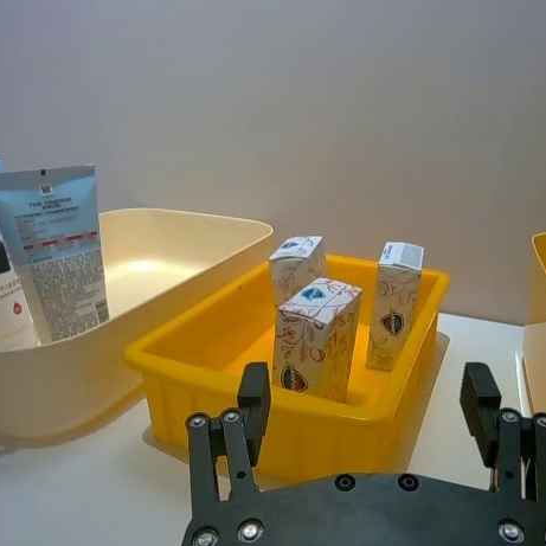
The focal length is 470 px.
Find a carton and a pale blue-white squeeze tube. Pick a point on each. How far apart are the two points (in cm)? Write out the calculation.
Carton: pixel (398, 283), depth ≈ 37.4 cm
Pale blue-white squeeze tube: pixel (45, 207), depth ≈ 33.5 cm
Difference in the image plane ≈ 26.6 cm
Depth difference = 37.4 - 33.5 = 3.9 cm
Straight-line distance = √(difference in the image plane² + depth difference²) = √(26.6² + 3.9²) = 26.9 cm
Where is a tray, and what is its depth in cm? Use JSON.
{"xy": [45, 393], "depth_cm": 30.3}
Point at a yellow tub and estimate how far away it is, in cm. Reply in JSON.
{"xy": [325, 426], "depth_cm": 25.6}
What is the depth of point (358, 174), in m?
0.515
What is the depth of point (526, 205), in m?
0.464
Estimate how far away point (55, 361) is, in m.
0.298
